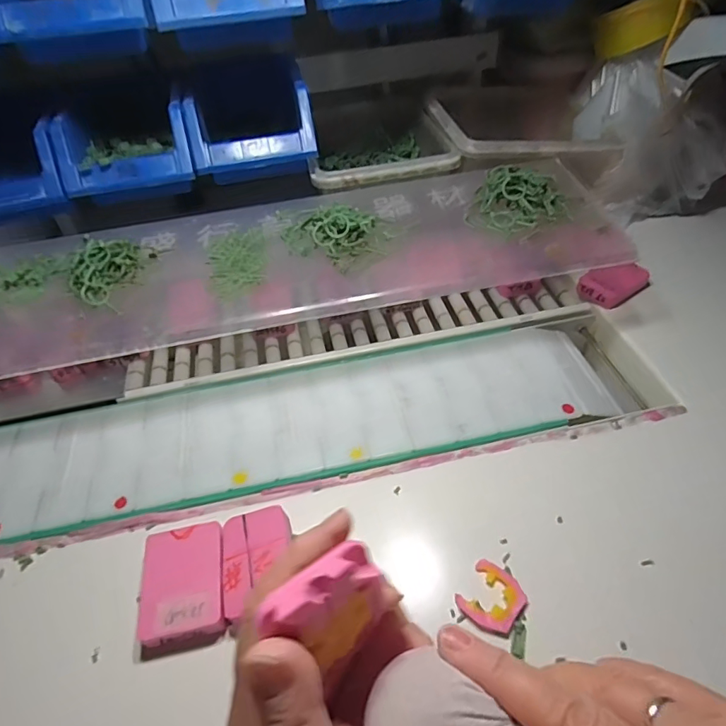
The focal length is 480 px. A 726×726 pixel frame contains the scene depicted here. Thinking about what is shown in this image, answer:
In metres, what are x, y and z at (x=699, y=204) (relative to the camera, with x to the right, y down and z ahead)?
(0.434, -0.204, 0.624)

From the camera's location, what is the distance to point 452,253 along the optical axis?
531 millimetres

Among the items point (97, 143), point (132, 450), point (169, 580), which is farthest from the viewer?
point (97, 143)

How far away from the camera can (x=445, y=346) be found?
0.48m

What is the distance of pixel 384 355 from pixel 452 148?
23.9 cm

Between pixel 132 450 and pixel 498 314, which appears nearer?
pixel 132 450

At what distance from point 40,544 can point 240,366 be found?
0.722 ft

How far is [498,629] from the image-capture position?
314mm

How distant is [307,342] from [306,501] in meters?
0.18

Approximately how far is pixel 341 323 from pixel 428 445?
0.595ft

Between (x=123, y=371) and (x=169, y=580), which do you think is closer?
(x=169, y=580)

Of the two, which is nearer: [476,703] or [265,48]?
[476,703]

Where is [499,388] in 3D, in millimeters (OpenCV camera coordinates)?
(123, 23, 435)

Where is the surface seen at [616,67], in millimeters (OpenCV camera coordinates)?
(291, -338, 554)

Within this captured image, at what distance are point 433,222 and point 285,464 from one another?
301mm

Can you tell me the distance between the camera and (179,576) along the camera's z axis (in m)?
0.33

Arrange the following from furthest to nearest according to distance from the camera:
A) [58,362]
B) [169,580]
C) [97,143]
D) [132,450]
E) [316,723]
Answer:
1. [97,143]
2. [132,450]
3. [58,362]
4. [169,580]
5. [316,723]

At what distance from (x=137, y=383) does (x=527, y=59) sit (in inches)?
23.83

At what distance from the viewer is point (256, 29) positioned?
47.2 centimetres

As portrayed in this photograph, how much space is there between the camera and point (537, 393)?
43.0cm

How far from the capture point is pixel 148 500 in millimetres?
388

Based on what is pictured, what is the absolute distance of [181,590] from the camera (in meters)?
0.33

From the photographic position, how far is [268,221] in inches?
18.86
